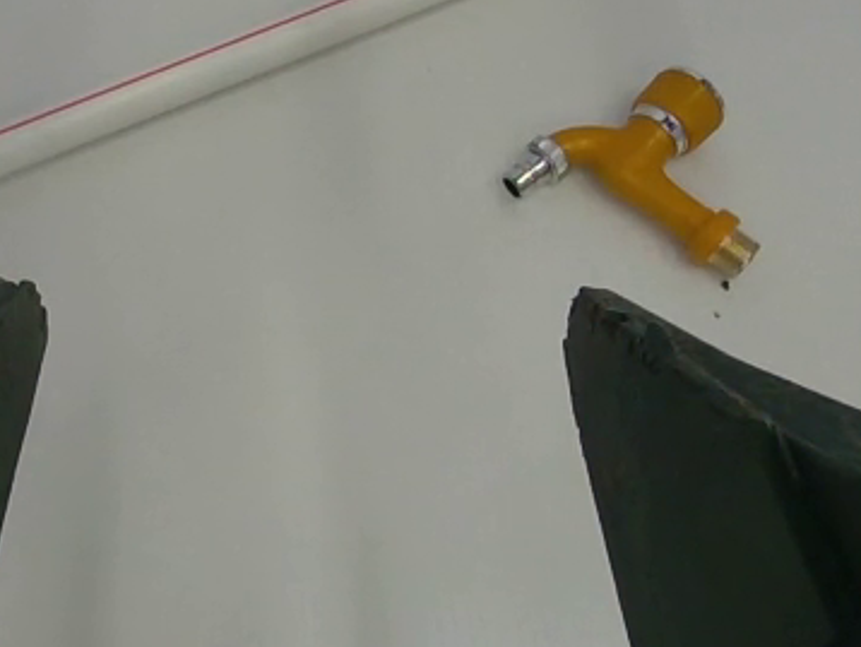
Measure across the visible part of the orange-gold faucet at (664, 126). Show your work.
Real size ≈ 7.2 cm
Edges: (632, 208), (686, 71)
Apparent size = √((686 − 632)² + (208 − 71)²) = 147 px
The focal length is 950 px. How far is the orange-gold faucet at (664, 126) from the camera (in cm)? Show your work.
Distance = focal length × real size / apparent size = 950 × 7.2 / 147 = 46.5 cm
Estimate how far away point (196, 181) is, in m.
0.472
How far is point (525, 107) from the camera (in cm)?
48.7
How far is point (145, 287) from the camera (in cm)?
44.0
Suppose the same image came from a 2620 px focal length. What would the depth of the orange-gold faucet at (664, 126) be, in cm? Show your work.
Distance = focal length × real size / apparent size = 2620 × 7.2 / 147 = 128.3 cm
